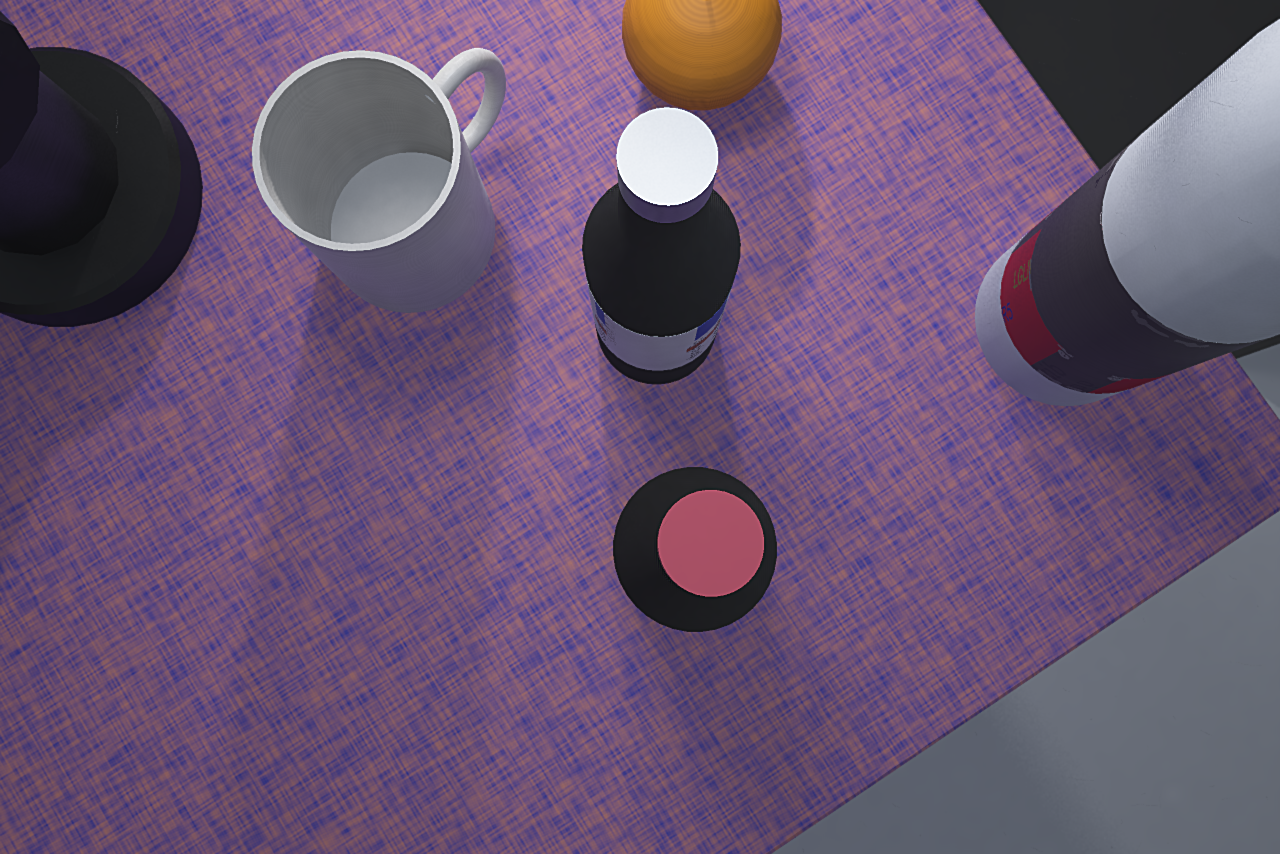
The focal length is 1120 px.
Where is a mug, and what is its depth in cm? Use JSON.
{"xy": [382, 173], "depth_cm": 56.4}
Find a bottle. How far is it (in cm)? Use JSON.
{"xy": [661, 250], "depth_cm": 37.2}
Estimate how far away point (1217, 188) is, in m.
0.33
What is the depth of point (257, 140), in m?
0.46
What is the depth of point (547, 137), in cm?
57.1
